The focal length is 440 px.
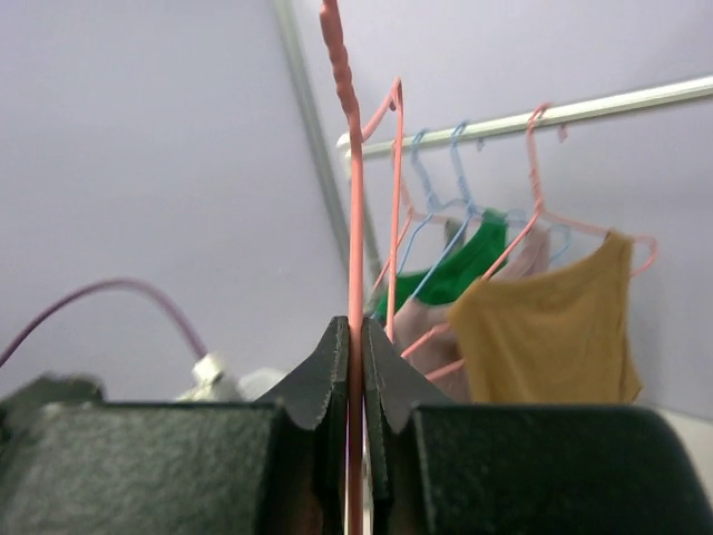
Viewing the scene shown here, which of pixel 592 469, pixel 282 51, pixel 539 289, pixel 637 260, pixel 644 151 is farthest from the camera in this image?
pixel 282 51

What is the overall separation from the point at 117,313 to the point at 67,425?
34.21 inches

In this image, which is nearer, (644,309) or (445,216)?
(644,309)

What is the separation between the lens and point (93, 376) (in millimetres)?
773

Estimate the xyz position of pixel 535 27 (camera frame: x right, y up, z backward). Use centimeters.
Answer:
(24.8, 34.8, -61.3)

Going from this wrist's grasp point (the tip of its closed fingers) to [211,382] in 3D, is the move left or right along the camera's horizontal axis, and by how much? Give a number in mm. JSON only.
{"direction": "left", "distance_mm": 109}

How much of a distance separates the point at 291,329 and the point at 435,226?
41.9cm

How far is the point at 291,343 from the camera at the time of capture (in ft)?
3.430

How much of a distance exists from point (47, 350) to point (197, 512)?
34.38 inches

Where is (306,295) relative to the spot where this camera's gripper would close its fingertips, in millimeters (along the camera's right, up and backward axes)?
(-130, -38, -914)

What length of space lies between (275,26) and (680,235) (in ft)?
2.841

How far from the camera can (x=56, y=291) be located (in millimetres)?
725

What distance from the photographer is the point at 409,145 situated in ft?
1.801

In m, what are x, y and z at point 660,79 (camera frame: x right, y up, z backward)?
(0.371, 0.239, -0.534)

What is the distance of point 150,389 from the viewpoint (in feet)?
2.758

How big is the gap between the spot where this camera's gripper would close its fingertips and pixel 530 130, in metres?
0.369

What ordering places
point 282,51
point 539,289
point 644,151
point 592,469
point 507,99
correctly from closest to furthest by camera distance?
point 592,469 < point 539,289 < point 644,151 < point 507,99 < point 282,51

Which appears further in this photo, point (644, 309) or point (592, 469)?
point (644, 309)

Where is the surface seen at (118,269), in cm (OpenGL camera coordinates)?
(-43.9, 0.6, -78.5)

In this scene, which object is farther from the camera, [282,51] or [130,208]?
[282,51]

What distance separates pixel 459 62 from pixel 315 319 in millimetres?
653

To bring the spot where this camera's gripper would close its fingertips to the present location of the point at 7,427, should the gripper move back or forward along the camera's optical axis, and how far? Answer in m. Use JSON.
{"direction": "forward", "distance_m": 0.140}

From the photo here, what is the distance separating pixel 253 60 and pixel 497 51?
51.7cm

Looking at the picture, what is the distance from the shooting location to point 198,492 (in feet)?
0.099

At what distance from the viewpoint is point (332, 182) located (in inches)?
41.66

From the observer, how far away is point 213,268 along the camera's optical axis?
90.2 centimetres

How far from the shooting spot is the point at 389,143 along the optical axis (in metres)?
0.578
